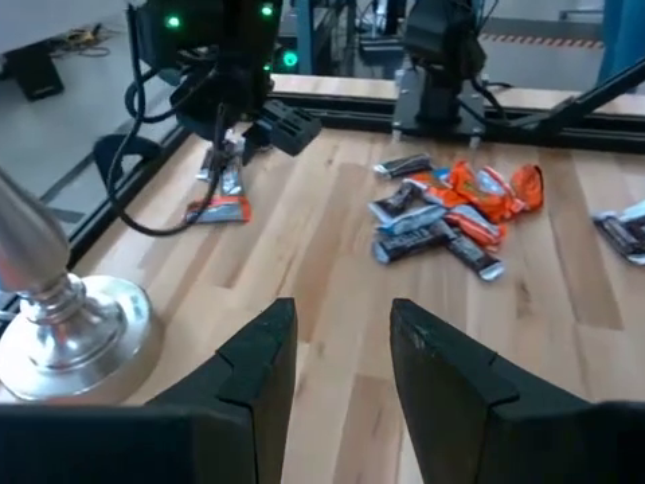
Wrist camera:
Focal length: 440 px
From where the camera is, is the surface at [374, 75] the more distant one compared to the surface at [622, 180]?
yes

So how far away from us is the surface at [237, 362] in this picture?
About 70mm.

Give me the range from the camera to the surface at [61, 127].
The surface at [61, 127] sits about 2637mm away.

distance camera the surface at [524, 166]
575mm from the camera.

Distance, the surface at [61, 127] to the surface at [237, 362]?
roughly 3119mm

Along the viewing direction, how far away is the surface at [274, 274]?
448mm, roughly.

